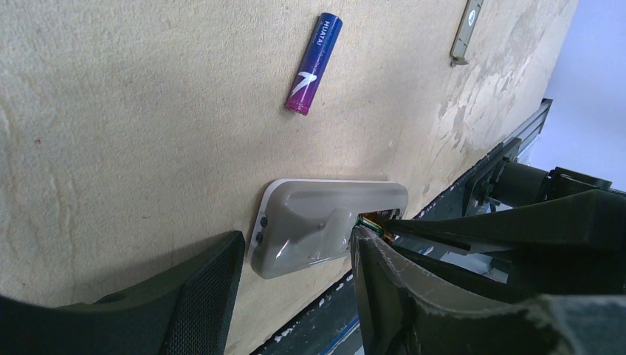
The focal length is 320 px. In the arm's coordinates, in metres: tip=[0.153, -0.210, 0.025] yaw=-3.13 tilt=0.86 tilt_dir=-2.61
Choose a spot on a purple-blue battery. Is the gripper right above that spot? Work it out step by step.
Purple-blue battery: at (325, 36)
Where the gripper would land: (294, 228)
Gap right in the image ~ 0.024 m
Gap up in the image ~ 0.083 m
Image right, in the arm's axes = (cos(yaw), sin(yaw)) = (cos(-3.13), sin(-3.13)) = (-1.000, -0.012)
Image up, in the arm's axes = (-sin(yaw), cos(yaw)) = (0.012, -1.000)
Move = gap right * image right + gap up * image up = 0.024 * (-1.000, -0.012) + 0.083 * (0.012, -1.000) = (-0.023, -0.083) m
Target = tip + move = (0.153, -0.210) + (-0.023, -0.083) = (0.130, -0.293) m
Length of the move = sqrt((-0.023)**2 + (-0.083)**2) = 0.086 m
Lined up (within 0.02 m)? 0.086 >= 0.02, so no
